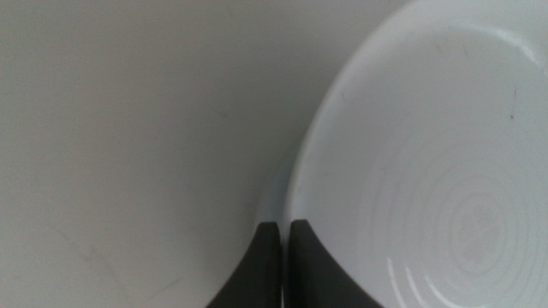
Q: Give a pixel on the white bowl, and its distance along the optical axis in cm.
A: (428, 171), 14.6 centimeters
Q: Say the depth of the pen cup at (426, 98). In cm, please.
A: I'd need a view that shows the pen cup, and this one doesn't.
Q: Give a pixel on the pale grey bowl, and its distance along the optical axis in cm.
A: (273, 190), 22.7 centimeters
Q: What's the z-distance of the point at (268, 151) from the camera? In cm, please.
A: approximately 23.1 centimeters
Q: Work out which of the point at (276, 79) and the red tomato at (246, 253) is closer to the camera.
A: The camera can't see the red tomato from here.
